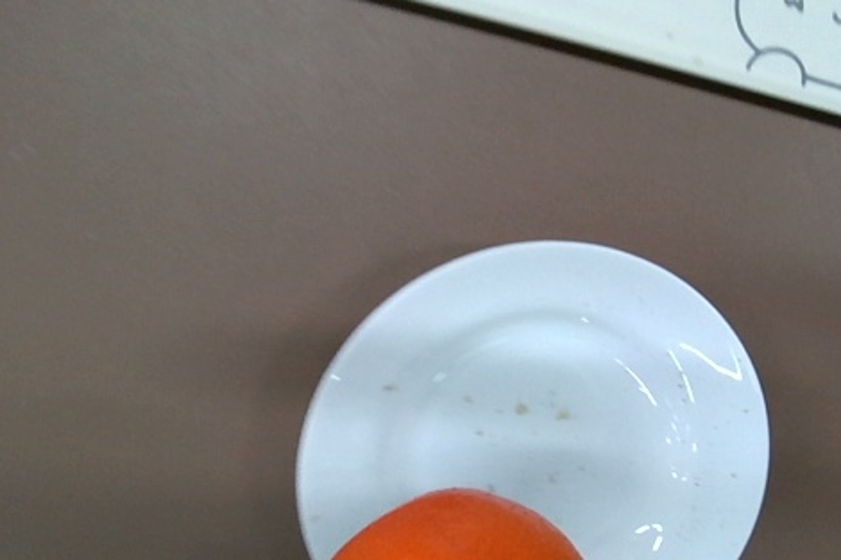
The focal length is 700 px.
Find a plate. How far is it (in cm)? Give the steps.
Position in the image: (559, 378)
Edge pixels: (323, 378), (765, 474)
Size in pixels = sqrt((765 - 323)^2 + (474 - 378)^2) = 452 px
Real size ≈ 22.2 cm
Distance = focal length * real size / size in pixels = 700 * 22.2 / 452 = 34.4 cm
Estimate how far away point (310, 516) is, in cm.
31.8
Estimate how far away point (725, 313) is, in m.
0.36
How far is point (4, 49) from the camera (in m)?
0.28
